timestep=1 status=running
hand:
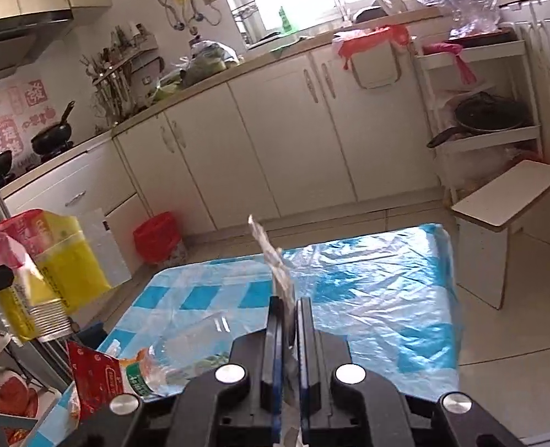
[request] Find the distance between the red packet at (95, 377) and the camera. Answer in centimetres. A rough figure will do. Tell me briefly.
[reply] Around 29 centimetres.
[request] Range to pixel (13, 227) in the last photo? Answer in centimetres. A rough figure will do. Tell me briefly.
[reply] Estimated at 23 centimetres.
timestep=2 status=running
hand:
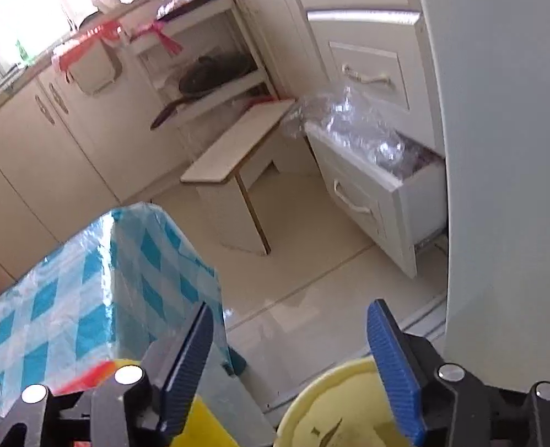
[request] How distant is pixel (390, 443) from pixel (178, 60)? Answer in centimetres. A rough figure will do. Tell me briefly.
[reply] About 122 centimetres apart.
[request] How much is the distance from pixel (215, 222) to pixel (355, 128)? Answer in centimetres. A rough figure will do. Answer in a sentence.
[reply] My estimate is 50 centimetres.
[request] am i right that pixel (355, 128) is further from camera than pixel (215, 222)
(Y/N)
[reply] N.
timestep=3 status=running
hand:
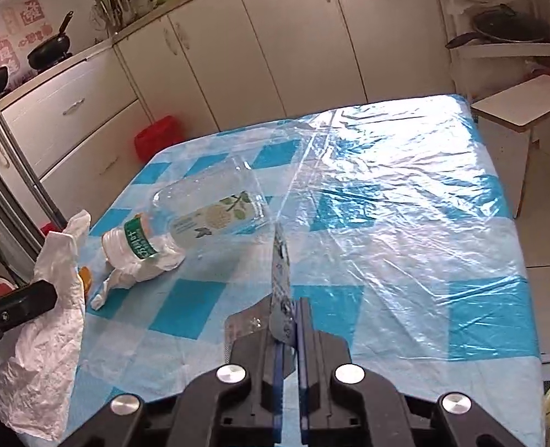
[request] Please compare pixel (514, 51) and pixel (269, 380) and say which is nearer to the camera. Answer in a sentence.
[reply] I'd say pixel (269, 380).
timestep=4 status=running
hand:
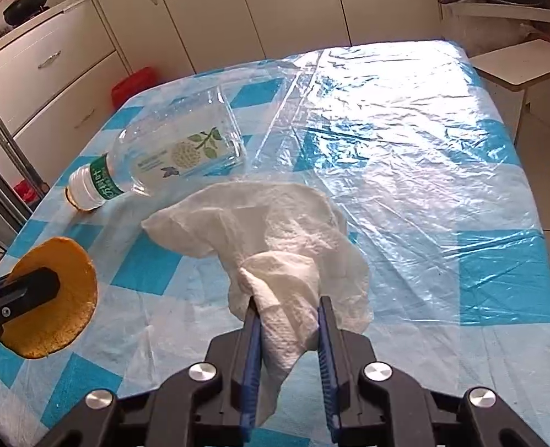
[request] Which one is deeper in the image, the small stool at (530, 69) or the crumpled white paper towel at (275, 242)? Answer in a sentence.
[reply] The small stool is deeper.
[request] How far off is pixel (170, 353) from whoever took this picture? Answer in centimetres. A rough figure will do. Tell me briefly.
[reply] 16 centimetres.
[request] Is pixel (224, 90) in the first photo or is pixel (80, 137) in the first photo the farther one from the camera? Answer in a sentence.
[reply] Pixel (80, 137) in the first photo is more distant.
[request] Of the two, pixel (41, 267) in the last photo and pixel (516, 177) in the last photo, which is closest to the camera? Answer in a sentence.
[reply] Pixel (41, 267) in the last photo is nearer.
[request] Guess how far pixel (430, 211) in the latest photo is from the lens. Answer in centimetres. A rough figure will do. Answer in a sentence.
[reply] The camera is 18 centimetres from pixel (430, 211) in the latest photo.
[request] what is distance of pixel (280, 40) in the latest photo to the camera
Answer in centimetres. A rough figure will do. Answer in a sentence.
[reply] I'd say 123 centimetres.
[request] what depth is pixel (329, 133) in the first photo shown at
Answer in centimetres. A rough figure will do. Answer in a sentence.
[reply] I'd say 129 centimetres.
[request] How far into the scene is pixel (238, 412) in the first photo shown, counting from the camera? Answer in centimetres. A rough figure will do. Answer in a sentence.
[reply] Its depth is about 7 centimetres.
